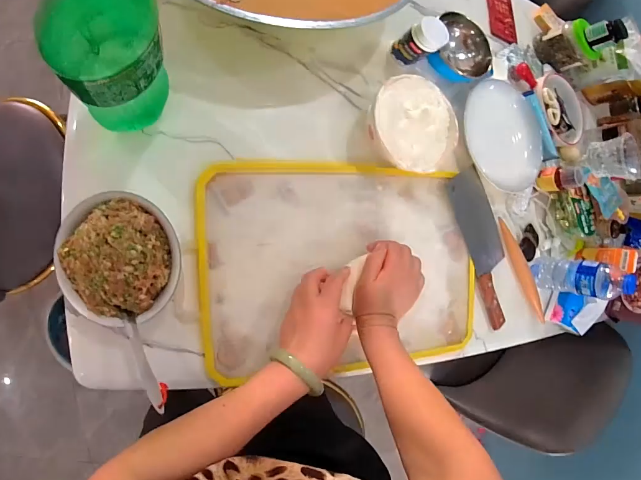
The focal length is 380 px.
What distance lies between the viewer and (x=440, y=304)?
0.589 meters

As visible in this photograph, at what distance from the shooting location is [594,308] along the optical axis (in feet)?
2.083

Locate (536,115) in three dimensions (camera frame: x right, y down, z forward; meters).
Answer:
(0.419, -0.241, 0.623)

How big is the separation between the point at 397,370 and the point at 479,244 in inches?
12.12

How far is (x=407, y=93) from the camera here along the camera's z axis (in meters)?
0.492

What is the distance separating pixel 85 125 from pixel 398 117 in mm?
423

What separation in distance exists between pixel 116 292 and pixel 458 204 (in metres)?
0.507

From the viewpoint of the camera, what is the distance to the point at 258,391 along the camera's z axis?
1.205 feet

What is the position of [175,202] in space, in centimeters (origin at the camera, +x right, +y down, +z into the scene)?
(-18.3, -4.8, 45.7)

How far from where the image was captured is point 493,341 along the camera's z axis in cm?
65.8

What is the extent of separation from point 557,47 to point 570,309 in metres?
0.576

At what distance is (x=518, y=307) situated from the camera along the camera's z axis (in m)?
0.658

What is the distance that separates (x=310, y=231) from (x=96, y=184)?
11.75 inches

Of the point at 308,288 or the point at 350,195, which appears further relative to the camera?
the point at 350,195

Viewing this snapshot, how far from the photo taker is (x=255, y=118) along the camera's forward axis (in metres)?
0.489

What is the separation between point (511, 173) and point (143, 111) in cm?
60.0

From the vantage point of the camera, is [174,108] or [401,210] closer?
[174,108]

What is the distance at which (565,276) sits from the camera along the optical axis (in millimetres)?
592

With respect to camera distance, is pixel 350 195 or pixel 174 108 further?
pixel 350 195

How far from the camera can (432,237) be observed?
1.901 ft

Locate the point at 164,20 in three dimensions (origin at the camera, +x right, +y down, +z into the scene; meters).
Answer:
(-0.212, -0.309, 0.435)
